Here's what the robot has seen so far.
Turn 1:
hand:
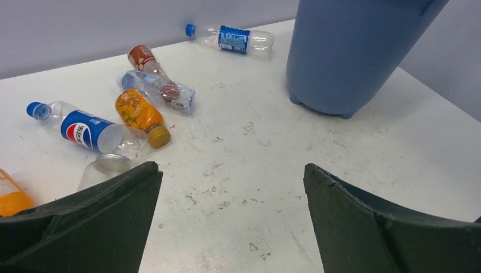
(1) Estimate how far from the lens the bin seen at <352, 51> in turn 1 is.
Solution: 398mm.
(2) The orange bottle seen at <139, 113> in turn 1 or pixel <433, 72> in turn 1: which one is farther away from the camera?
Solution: Pixel <433, 72> in turn 1.
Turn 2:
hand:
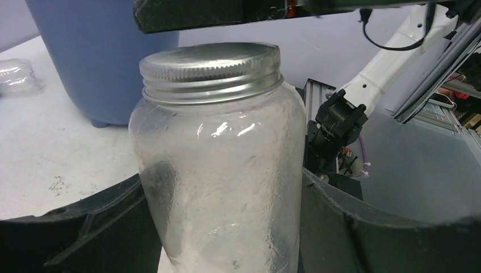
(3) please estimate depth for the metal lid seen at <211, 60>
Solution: 70mm.
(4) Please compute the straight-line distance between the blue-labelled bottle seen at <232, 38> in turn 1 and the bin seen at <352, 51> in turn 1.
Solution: 323mm.
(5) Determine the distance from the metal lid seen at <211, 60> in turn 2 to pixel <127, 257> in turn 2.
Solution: 77mm.
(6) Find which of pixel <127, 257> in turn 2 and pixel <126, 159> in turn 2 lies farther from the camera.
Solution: Pixel <126, 159> in turn 2.
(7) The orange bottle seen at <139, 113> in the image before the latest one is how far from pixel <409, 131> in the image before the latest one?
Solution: 570mm.
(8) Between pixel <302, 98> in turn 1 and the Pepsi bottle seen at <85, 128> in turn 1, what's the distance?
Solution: 417mm.
